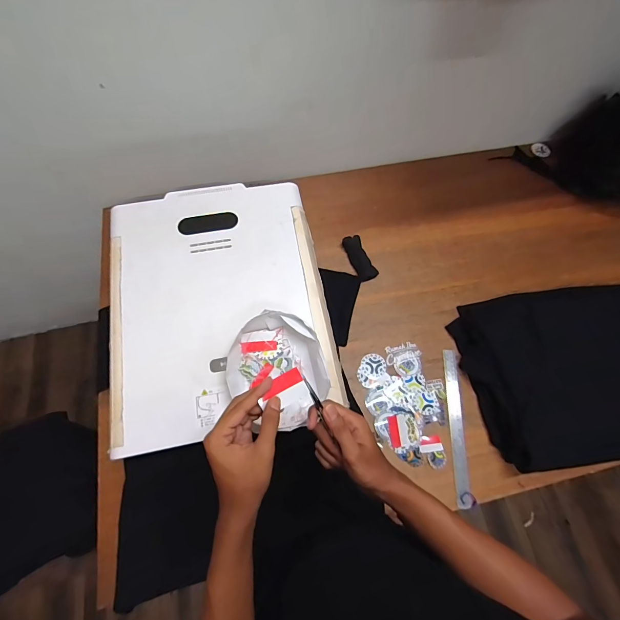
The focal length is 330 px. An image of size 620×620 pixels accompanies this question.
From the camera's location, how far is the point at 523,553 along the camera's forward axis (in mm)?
1343

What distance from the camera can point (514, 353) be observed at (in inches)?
27.89

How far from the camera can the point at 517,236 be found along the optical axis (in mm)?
913

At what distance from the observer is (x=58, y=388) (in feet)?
5.108

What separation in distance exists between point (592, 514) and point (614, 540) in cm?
15.6

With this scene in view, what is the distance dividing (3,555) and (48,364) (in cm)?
93.1

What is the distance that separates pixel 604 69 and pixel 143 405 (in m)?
1.374

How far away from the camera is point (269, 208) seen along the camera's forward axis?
0.702 metres

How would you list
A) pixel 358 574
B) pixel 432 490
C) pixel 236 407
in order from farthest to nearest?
pixel 432 490 > pixel 358 574 > pixel 236 407

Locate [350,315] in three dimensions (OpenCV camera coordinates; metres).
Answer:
(0.100, 0.013, 0.819)

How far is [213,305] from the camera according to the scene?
0.636 meters

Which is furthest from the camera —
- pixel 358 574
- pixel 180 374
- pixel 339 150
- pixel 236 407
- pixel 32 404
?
pixel 32 404

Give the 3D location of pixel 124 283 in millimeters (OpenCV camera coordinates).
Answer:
(-361, -51, 641)

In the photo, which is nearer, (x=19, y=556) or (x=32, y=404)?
(x=19, y=556)

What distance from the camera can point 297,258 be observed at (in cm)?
66.7

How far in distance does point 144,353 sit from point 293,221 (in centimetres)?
39.0

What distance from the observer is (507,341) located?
0.715 metres

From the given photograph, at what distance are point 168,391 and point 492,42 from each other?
118.4cm

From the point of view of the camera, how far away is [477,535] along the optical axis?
389 millimetres

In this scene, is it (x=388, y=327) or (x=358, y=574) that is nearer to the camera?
(x=358, y=574)

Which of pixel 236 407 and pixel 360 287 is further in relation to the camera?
pixel 360 287

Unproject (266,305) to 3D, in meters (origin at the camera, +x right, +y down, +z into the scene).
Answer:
(-0.083, -0.008, 0.634)

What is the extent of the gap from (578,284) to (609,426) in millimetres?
367
